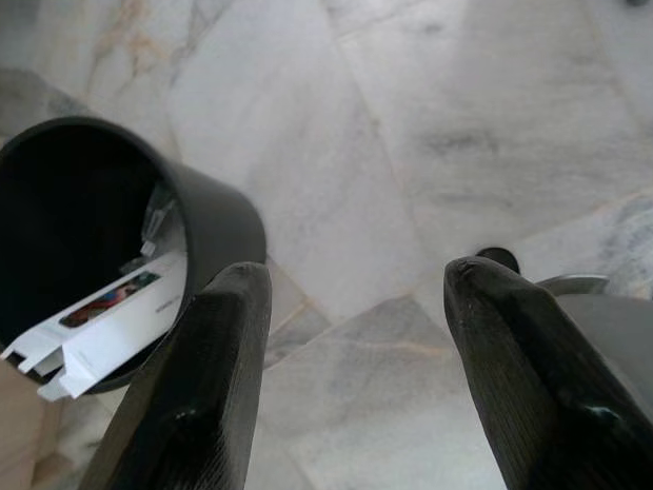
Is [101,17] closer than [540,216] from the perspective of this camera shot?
No

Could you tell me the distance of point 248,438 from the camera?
0.250 feet

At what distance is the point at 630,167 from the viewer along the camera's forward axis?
547mm

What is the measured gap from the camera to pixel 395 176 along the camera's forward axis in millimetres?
619

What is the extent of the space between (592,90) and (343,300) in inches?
17.56

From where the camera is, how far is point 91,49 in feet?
2.491

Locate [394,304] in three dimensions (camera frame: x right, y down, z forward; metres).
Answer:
(0.101, 0.087, 0.629)

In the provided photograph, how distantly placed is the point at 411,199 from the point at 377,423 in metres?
0.347

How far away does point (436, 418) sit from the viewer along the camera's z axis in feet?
2.069

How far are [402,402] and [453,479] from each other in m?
0.139

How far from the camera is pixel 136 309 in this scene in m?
0.496

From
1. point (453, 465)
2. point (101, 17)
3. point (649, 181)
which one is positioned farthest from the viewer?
point (101, 17)

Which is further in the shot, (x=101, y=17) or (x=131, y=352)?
(x=101, y=17)

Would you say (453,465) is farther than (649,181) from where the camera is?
Yes

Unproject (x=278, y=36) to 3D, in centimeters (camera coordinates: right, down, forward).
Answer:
(-7.4, -32.4, 64.9)

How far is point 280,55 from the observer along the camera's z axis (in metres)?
0.651

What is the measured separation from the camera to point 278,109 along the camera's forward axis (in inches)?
25.83

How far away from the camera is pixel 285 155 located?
657 mm

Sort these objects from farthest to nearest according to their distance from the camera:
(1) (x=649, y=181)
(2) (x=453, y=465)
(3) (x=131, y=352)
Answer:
1. (2) (x=453, y=465)
2. (1) (x=649, y=181)
3. (3) (x=131, y=352)

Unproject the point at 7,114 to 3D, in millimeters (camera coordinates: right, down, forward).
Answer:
(-635, -260, 831)

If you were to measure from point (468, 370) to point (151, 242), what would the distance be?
2.183ft

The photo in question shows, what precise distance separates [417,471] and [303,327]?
28.1 cm

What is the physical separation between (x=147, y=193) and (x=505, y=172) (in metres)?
0.537
